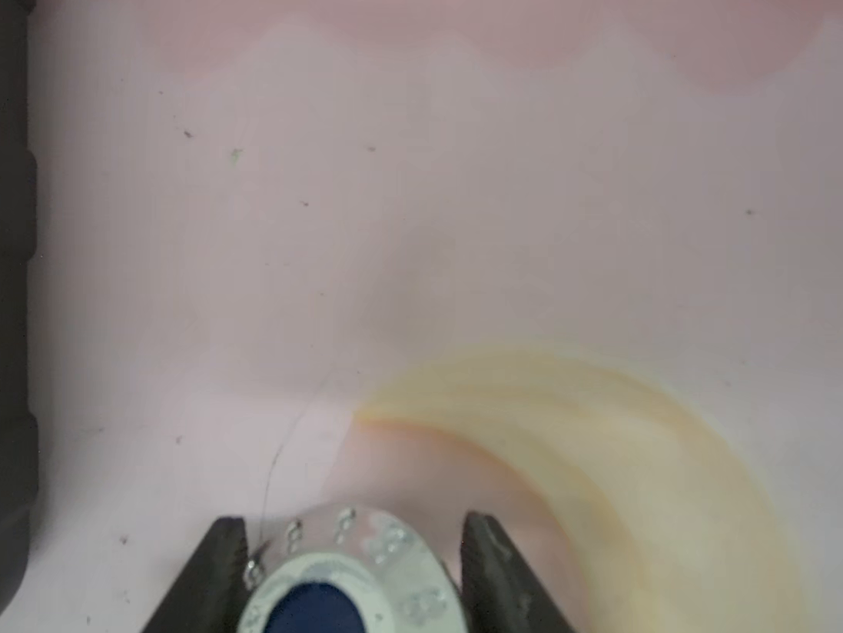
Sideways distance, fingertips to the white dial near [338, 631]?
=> Looks like 0.2 cm to the left.
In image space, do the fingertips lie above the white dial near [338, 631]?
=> Yes.
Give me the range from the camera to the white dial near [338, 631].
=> 6.9 cm from the camera.
